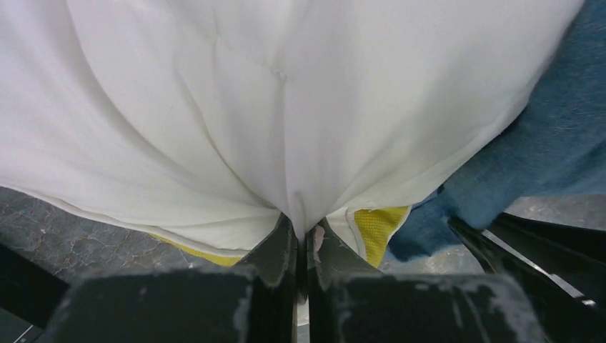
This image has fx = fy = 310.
**Okay, how far behind the point at <272, 98> does the point at <461, 219> sit? In centimeters, please.**
The distance from the camera to the point at <461, 219> minus the distance to the point at <272, 98> comes out to 5.1 cm.

**For this image, determine the depth of the point at <62, 152>. In centimeters, please.**
Seen from the camera, the point at <62, 152> lies at a depth of 14.7 cm.

**Can you estimate how far the point at <62, 152> is from the point at <362, 226>? In centimeters, please.**
The actual distance between the point at <362, 226> and the point at <62, 152> is close to 15.1 cm.

**The point at <71, 22>: less than 21 cm from camera? Answer yes or no.**
yes

**Depth estimate for the point at <170, 142>, please. In centimeters, please.**
In this image, the depth of the point at <170, 142> is roughly 14.6 cm.

